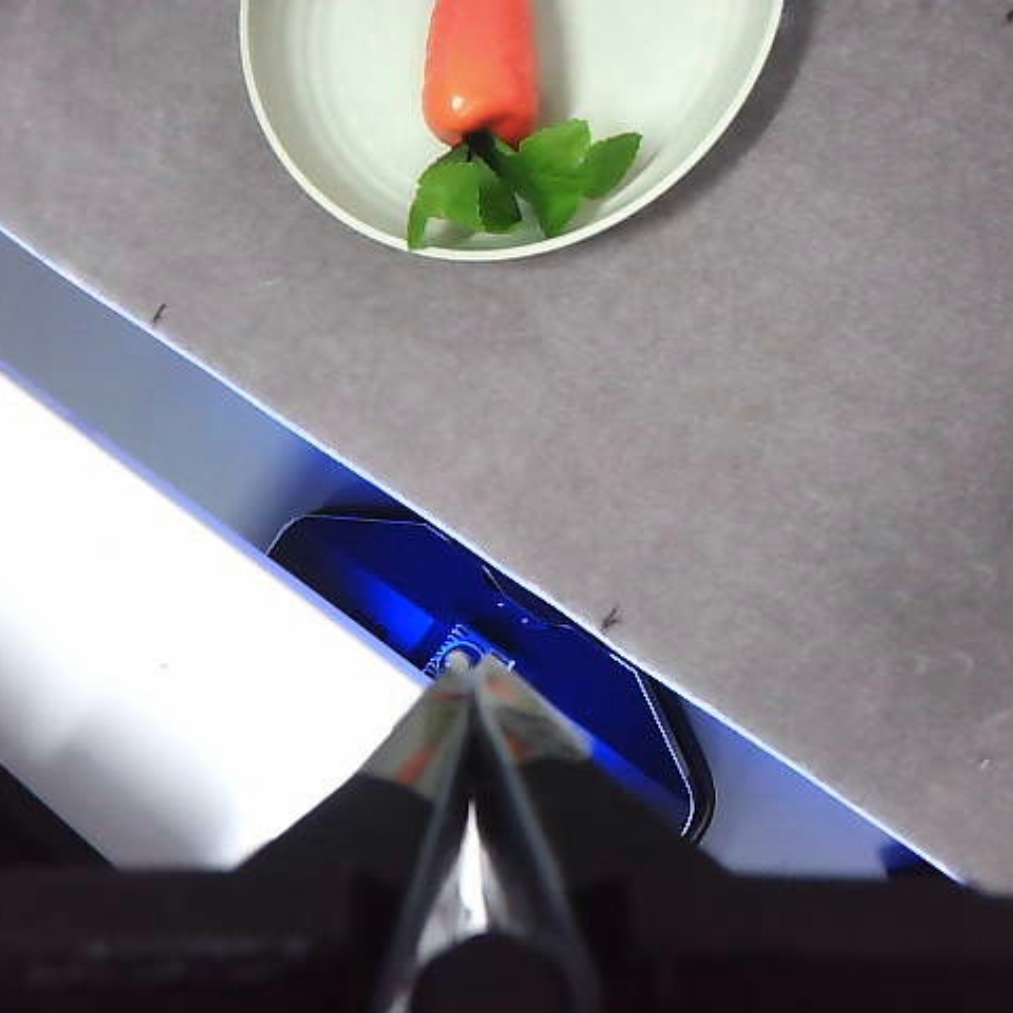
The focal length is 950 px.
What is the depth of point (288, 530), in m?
1.08
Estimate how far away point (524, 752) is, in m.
0.10
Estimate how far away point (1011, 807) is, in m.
0.31
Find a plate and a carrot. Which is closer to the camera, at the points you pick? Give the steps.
Plate: pixel (661, 68), depth ≈ 35.4 cm
Carrot: pixel (484, 47), depth ≈ 32.1 cm
Depths: 32.1 < 35.4
Closer: carrot
